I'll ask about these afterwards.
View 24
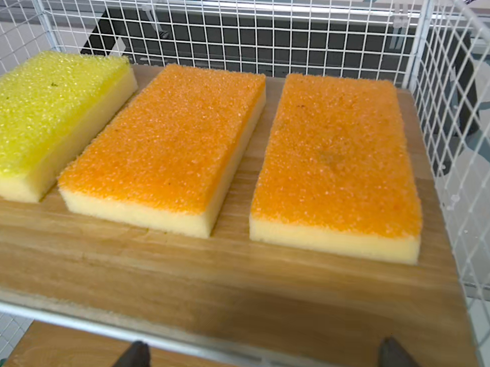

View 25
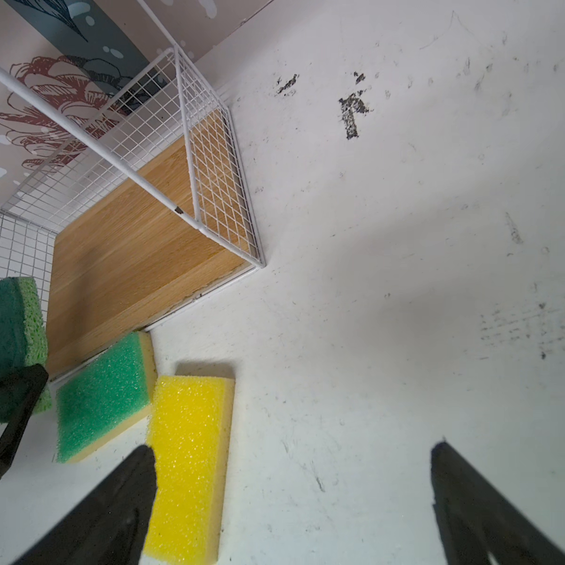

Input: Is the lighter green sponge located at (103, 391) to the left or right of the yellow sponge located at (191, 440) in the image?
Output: left
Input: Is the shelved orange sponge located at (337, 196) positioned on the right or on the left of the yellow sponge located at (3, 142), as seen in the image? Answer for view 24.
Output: right
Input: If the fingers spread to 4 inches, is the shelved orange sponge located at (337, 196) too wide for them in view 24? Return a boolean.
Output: False
